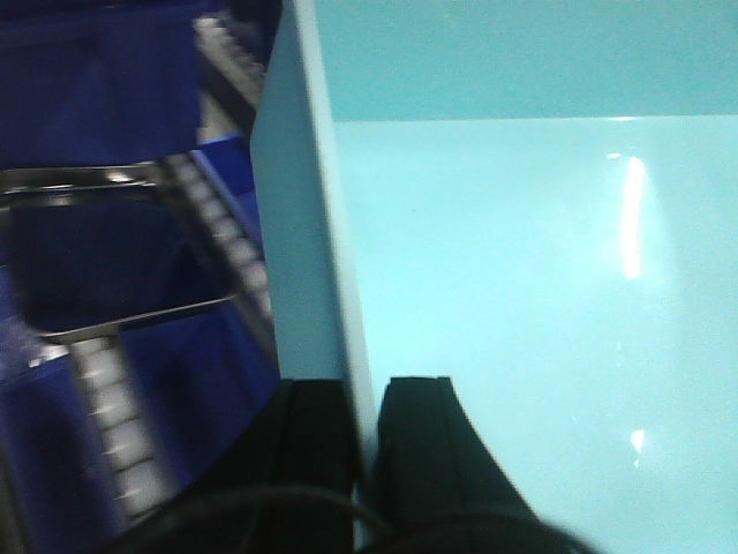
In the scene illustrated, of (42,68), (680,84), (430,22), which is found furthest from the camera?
(42,68)

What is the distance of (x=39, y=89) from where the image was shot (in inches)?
20.36

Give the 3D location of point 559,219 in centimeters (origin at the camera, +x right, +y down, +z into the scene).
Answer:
(8.6, -1.4, 24.1)

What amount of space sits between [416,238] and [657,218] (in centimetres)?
12.2

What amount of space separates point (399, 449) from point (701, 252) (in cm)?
23.4

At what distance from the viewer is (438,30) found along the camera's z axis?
0.719ft

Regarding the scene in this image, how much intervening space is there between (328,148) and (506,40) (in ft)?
0.467

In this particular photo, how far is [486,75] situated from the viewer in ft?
0.764

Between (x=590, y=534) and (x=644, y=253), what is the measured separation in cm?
12.1

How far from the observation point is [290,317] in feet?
0.556

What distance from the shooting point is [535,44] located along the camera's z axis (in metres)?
0.236

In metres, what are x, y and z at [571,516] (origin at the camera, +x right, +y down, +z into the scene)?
(0.076, 0.092, 0.201)

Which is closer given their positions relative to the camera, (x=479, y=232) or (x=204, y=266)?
(x=479, y=232)

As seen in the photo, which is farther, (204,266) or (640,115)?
(204,266)

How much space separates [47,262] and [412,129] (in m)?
0.433

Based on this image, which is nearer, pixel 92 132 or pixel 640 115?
pixel 640 115

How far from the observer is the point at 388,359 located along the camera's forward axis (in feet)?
0.651

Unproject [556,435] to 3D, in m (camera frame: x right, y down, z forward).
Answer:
(0.073, 0.067, 0.209)

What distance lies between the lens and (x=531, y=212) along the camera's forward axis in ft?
0.772

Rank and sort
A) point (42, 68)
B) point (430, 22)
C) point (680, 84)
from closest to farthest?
point (430, 22)
point (680, 84)
point (42, 68)

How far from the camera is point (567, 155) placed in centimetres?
24.6

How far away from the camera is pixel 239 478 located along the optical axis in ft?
0.259

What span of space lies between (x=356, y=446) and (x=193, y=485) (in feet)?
0.094
